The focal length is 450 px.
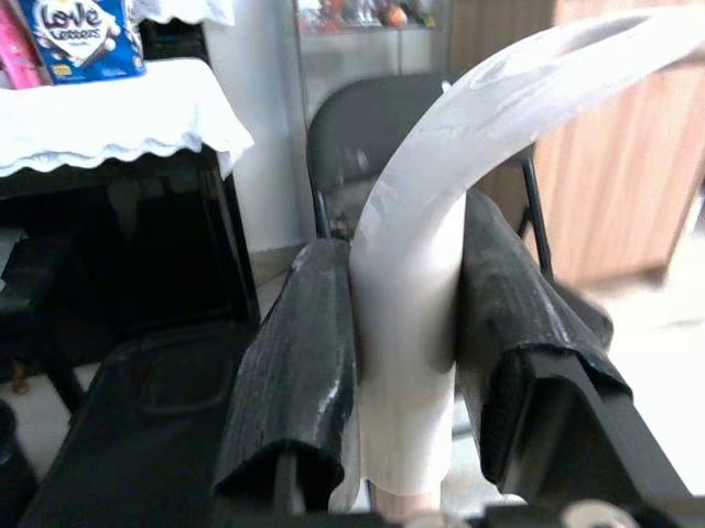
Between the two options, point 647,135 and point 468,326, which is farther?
point 647,135

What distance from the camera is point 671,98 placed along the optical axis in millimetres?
1078

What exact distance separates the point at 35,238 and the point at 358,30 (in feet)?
2.774

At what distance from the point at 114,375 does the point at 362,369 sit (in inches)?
37.26

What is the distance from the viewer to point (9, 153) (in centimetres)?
67.2

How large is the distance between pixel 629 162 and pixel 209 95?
1.048 meters

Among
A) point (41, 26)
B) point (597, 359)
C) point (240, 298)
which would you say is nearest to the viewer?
point (597, 359)

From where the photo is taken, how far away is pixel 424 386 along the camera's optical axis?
8.1 centimetres

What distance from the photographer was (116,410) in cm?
81.6

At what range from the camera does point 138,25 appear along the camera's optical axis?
851mm

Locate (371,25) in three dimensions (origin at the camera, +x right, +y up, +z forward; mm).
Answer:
(43, 573, 1083)

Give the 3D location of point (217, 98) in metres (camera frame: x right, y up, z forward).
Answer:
(-0.228, 0.267, 0.736)

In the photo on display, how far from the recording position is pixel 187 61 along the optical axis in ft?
2.823

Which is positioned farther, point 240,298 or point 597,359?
point 240,298

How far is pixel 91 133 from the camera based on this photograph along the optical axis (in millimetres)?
692

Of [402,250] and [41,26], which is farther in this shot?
[41,26]

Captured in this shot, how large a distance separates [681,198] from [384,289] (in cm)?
152.0

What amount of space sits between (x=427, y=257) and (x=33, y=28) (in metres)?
0.858

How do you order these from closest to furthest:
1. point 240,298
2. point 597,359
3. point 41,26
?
point 597,359 → point 41,26 → point 240,298

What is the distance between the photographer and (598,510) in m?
0.060

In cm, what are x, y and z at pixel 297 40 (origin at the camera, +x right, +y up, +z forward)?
(-13.0, 50.7, 102.1)

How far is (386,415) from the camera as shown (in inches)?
3.39

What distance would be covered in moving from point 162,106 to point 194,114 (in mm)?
49
